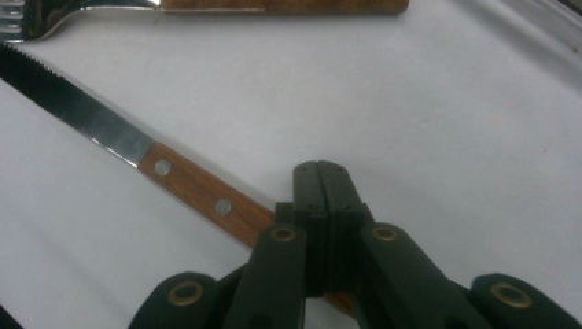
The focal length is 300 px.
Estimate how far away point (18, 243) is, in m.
0.121
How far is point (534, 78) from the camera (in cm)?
11.9
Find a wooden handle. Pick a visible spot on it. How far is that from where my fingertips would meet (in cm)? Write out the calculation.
Where the fingertips would meet: at (314, 182), depth: about 11.2 cm
Wooden handle: at (225, 206), depth: about 9.1 cm
Forward = object depth - fingertip depth = 9.1 - 11.2 = -2.1 cm
Right of the fingertips: about -2.9 cm
Down from the fingertips: about 0.6 cm
Distance = sqrt(forward^2 + right^2 + down^2) = sqrt((-2.1)^2 + (-2.9)^2 + 0.6^2) = 3.6 cm
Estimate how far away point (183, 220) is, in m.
0.119
